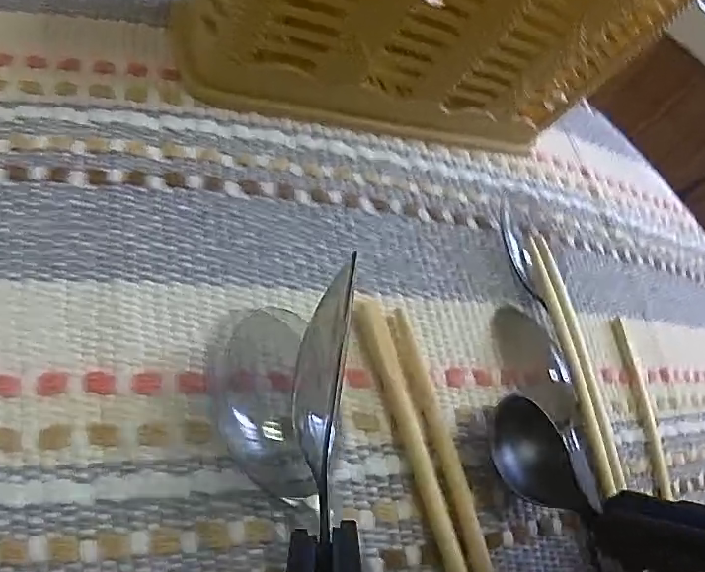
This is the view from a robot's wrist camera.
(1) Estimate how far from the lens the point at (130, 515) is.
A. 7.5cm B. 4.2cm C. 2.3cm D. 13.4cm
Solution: D
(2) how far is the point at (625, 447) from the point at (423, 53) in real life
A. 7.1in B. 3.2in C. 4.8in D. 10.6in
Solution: A
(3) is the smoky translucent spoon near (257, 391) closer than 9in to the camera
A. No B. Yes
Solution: B
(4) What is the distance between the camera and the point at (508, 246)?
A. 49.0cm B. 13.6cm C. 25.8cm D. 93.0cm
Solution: C
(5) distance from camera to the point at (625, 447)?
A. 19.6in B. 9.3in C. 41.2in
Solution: B
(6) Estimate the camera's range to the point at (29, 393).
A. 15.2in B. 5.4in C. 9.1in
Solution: B
